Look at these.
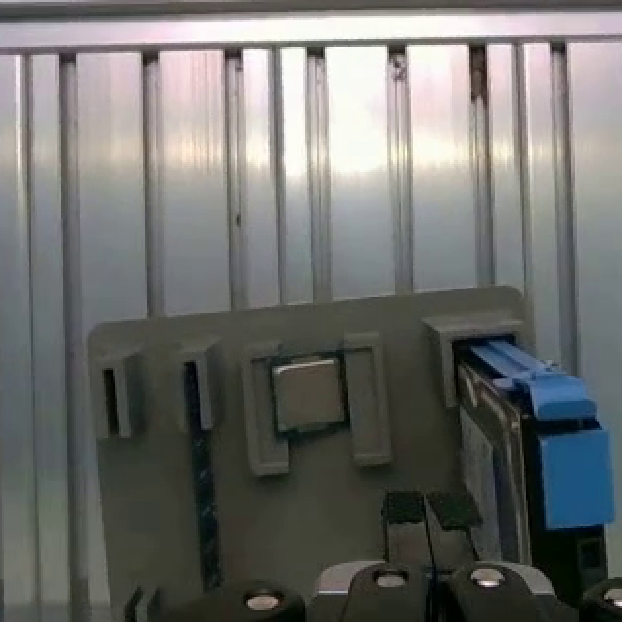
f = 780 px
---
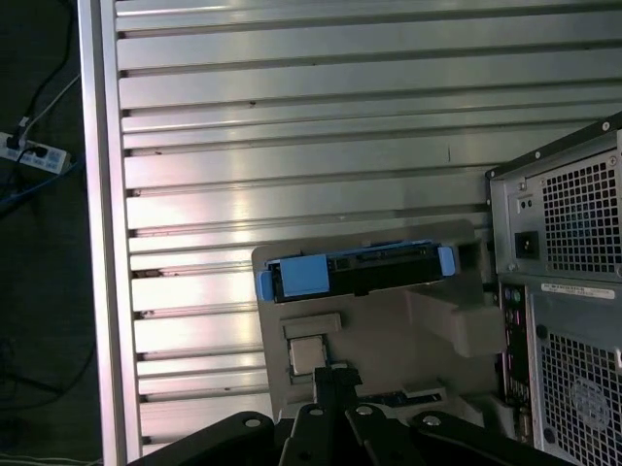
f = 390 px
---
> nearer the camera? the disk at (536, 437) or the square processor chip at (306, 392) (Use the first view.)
the disk
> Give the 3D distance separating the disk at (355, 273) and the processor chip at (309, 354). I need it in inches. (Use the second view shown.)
roughly 6.4 inches
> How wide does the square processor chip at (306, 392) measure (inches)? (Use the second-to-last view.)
roughly 1.2 inches
